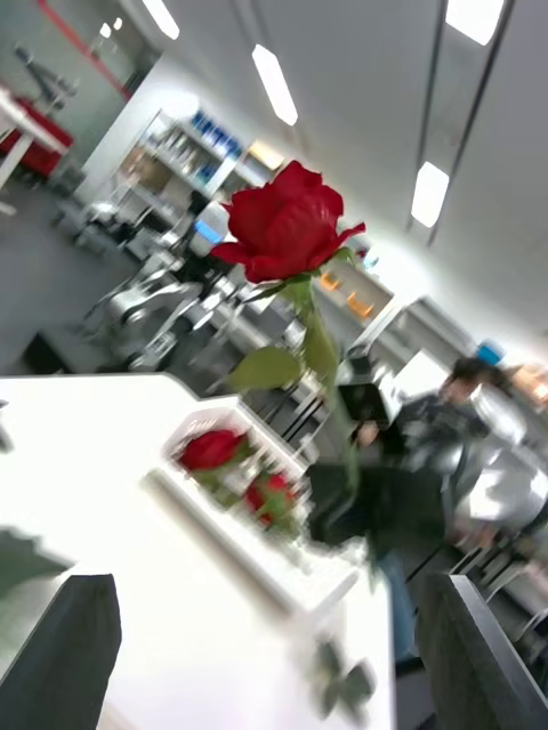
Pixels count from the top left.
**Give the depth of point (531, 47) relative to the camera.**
Roughly 8.0 feet from the viewpoint.

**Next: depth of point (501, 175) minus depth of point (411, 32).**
It's 1.9 feet farther away.

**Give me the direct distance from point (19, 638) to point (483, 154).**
Looks like 13.2 feet.

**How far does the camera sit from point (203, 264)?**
Estimated at 7.5 feet.

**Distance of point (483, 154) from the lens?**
I'd say 11.2 feet.

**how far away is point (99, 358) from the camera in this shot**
I'd say 7.9 feet.

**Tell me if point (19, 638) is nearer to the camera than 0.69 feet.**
No.

